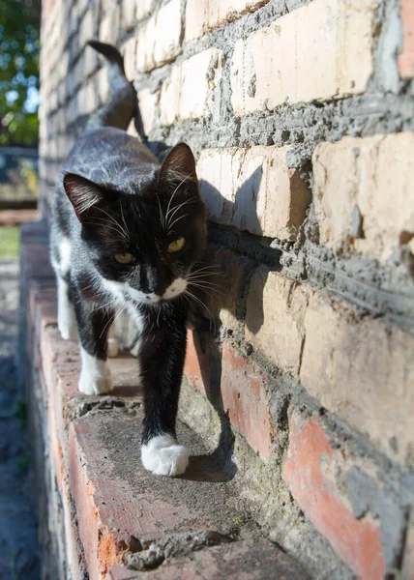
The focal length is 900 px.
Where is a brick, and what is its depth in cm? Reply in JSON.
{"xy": [222, 565], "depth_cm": 56.6}
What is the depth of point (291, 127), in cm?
62.0
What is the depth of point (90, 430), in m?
0.746
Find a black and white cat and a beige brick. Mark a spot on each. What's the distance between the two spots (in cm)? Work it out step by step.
Black and white cat: pixel (129, 257), depth ≈ 75.1 cm
Beige brick: pixel (253, 190), depth ≈ 67.3 cm
Gap across the image ≈ 11.0 cm
Depth gap = 75.1 - 67.3 = 7.8 cm
Total distance = √(gap across the image² + depth gap²) = √(11.0² + 7.8²) = 13.5 cm
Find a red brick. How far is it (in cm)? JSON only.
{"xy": [246, 400], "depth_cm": 66.4}
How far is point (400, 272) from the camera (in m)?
0.510
